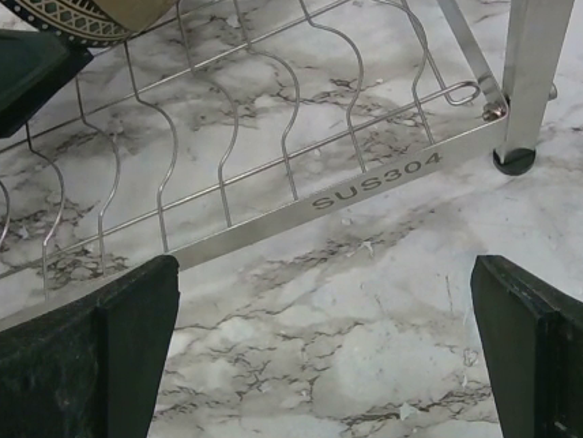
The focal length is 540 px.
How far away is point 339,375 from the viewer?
292 mm

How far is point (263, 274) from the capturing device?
1.058ft

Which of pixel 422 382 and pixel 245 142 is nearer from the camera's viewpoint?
pixel 422 382

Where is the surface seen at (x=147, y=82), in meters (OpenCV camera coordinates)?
(-0.101, -0.097, 0.390)

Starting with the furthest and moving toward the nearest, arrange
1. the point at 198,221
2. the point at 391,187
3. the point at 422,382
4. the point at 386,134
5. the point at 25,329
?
the point at 198,221, the point at 386,134, the point at 391,187, the point at 422,382, the point at 25,329

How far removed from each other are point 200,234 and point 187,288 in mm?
34

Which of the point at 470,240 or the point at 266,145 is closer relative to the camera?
the point at 470,240

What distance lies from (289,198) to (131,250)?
108 mm

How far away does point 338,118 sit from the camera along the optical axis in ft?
1.102

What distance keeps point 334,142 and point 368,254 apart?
7.5 cm

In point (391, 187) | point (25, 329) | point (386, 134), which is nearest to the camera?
point (25, 329)

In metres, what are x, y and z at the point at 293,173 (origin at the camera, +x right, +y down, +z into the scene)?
(0.002, -0.028, 0.335)

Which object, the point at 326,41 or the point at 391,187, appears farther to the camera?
the point at 326,41

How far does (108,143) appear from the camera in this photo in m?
0.385

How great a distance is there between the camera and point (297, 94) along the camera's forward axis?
350mm

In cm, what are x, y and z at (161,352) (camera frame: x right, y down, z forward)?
(-3.2, 3.3, 14.0)

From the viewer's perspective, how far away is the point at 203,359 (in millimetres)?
319

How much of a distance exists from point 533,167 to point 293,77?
6.41 inches

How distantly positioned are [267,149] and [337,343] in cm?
12.9

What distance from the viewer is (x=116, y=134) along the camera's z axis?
1.265 ft

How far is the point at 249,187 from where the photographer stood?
34.2 centimetres

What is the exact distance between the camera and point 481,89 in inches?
12.25

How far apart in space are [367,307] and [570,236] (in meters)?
0.116
